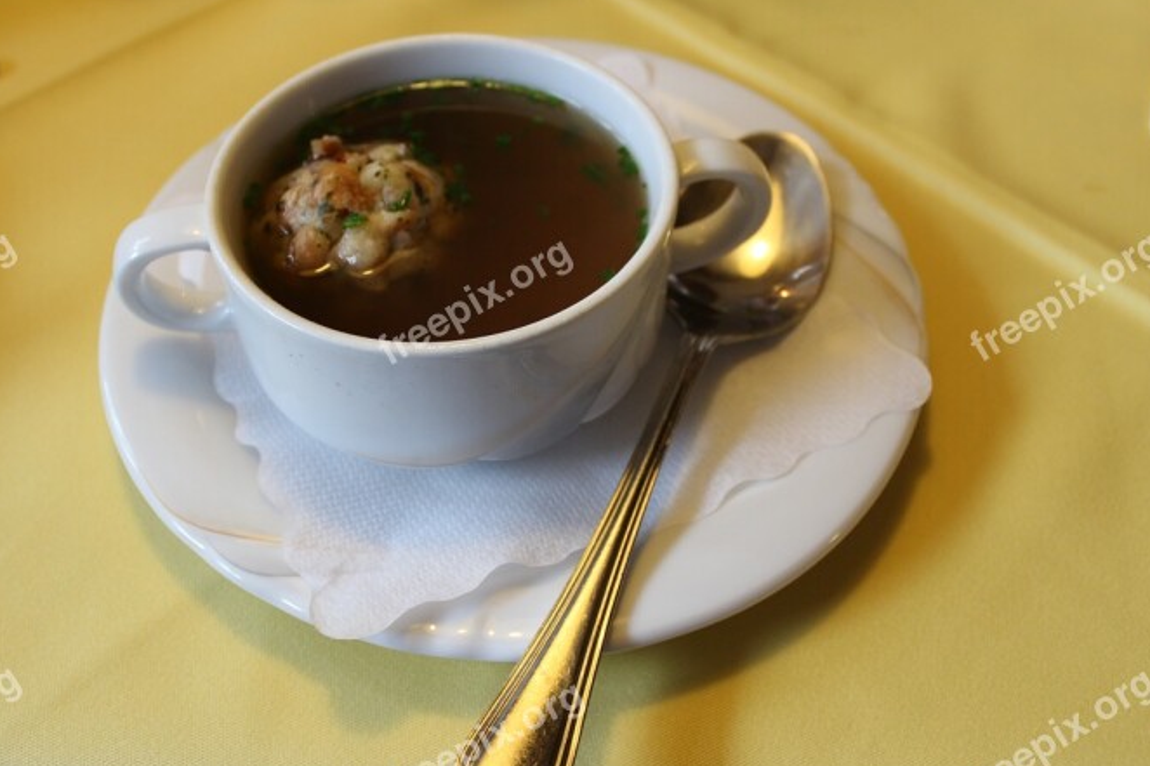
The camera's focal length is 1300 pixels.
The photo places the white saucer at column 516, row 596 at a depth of 10 inches.
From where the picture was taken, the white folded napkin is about 11 inches away.
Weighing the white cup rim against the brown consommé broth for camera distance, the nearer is the white cup rim.
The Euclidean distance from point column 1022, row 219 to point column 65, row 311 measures 10 inches.
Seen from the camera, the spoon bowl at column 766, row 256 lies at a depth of 13 inches.
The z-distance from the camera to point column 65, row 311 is 14 inches.
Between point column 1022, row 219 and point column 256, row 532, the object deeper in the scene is point column 1022, row 219.
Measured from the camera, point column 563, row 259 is 12 inches away.
